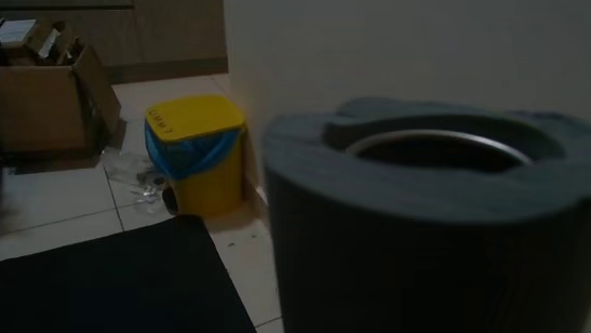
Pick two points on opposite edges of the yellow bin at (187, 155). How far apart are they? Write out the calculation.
Actual size ≈ 21.8 cm
Edge pixels: (150, 155), (241, 155)
Size in the image = 241 - 150 = 91 px
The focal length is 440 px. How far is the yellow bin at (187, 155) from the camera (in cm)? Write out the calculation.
Distance = focal length × actual size / size in the image = 440 × 21.8 / 91 = 105.4 cm
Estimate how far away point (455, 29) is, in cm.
46.7
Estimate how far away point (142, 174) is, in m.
1.270
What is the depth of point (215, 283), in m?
0.984
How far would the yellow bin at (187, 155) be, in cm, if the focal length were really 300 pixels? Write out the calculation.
Distance = focal length × actual size / size in the image = 300 × 21.8 / 91 = 71.9 cm
